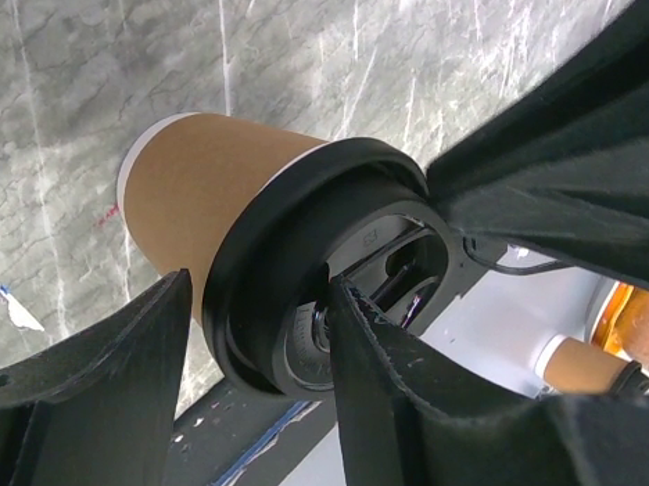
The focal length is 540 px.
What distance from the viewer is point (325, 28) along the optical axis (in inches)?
9.73

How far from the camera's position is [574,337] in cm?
77.4

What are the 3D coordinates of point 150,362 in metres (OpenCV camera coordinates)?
(-0.034, 0.023, 0.104)

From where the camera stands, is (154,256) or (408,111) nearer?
(154,256)

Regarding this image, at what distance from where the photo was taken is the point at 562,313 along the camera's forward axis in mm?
693

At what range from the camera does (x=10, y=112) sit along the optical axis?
16.9cm

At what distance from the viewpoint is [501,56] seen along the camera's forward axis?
0.360 meters

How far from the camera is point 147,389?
102mm

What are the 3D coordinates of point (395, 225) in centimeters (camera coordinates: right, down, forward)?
(2.0, -0.5, 15.6)

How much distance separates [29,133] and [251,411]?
0.713 feet

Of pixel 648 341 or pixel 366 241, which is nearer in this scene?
pixel 366 241

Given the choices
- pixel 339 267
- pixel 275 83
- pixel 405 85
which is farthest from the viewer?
pixel 405 85

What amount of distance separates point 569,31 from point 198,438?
38.3cm

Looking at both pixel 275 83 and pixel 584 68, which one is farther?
pixel 275 83

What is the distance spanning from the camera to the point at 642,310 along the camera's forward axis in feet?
2.389

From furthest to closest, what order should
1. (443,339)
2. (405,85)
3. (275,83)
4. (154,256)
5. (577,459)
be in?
(443,339) > (405,85) > (275,83) > (154,256) > (577,459)

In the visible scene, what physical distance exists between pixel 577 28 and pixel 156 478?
17.13 inches

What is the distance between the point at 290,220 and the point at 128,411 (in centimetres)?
6.7

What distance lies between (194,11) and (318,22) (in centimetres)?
6.5

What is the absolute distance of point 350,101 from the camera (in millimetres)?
279

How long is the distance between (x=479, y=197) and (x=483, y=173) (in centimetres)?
1.7

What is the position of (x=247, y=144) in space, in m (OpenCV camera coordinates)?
(-0.024, -0.031, 0.167)

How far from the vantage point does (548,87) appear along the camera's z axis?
162mm
